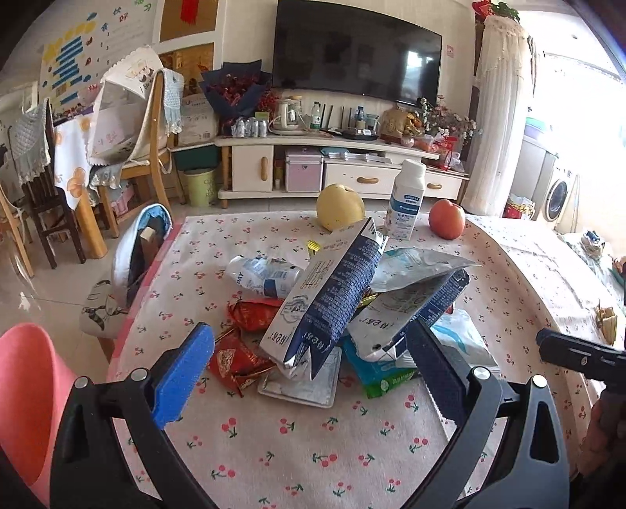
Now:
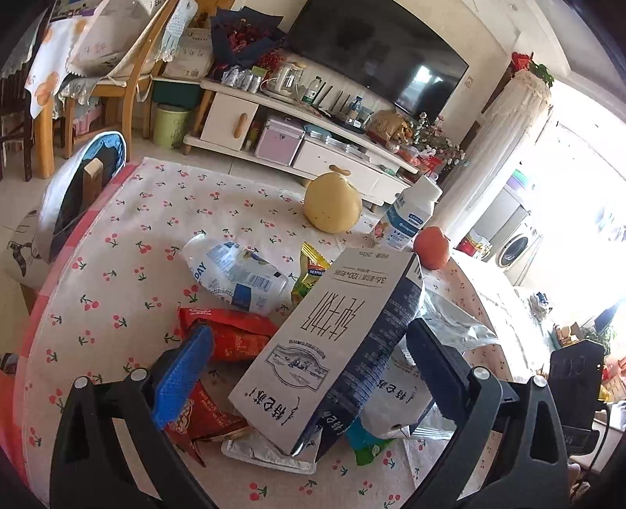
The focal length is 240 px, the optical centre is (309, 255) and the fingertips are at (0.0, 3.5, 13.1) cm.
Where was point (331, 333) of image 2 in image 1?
[314, 284]
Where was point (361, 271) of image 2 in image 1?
[336, 242]
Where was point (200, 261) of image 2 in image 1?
[239, 272]
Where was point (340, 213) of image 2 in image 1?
[345, 214]
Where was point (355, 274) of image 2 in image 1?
[333, 245]
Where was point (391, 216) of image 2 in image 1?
[391, 203]
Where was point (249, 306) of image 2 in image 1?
[276, 293]
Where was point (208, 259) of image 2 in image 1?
[244, 269]
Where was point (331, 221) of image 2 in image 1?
[341, 223]
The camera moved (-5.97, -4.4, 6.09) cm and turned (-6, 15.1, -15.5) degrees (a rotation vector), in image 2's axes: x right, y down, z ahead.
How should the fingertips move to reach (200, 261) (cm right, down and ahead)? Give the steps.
Same point in image 1: (239, 272)
Lens distortion: small
Corrected for the turn = (239, 272) rotated by (6, -15.1, 15.5) degrees = (164, 216)
Shift in y = 216 - 261 = -45 px
Pixels from centre = 216 - 255 = -39 px
Depth = (focal length * move down - pixels from centre * move ahead) / shift = (240 * (-4.4) - (-39) * 6.09) / (-45) = (-1056 - (-237.51)) / (-45) = -818.49 / (-45) = 18.2 cm
Right of the camera ~ -9.0 cm
Down from the camera ~ 0.5 cm
From the fingertips = (right, down, depth) - fingertips = (-9.0, 0.5, 18.2) - (0.0, 3.5, 13.1) = (-9.0, -3.0, 5.1) cm
Between the fingers? no
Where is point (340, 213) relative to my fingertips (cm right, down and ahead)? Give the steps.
Same point in image 1: (345, 214)
Lens distortion: small
Corrected for the turn = (345, 214) rotated by (6, -15.1, 15.5) degrees = (295, 191)
Shift in x = 295 - 340 = -45 px
Pixels from centre = 295 - 309 = -14 px
Depth = (focal length * move right - pixels from centre * move ahead) / shift = (240 * (-5.97) - (-14) * 6.09) / (-45) = (-1432.8 - (-85.26)) / (-45) = -1347.54 / (-45) = 29.9 cm
Right of the camera ~ 3.9 cm
Down from the camera ~ -5.4 cm
From the fingertips = (right, down, depth) - fingertips = (3.9, -5.4, 29.9) - (0.0, 3.5, 13.1) = (3.9, -8.9, 16.8) cm
Between the fingers? no
